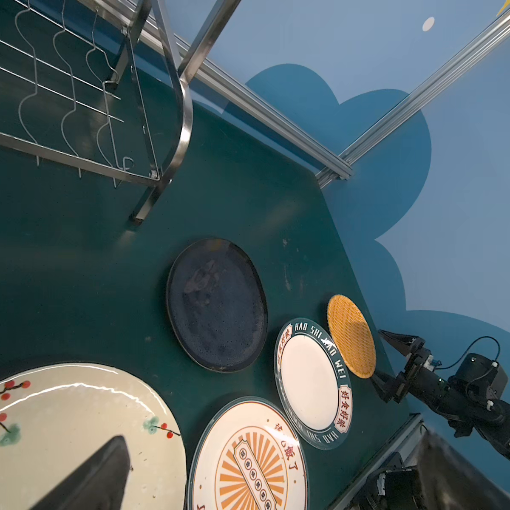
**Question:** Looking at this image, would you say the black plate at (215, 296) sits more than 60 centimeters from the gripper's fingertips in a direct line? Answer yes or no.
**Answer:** no

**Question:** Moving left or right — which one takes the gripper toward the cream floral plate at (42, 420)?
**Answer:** left

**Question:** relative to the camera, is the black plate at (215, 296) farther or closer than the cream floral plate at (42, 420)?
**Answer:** farther

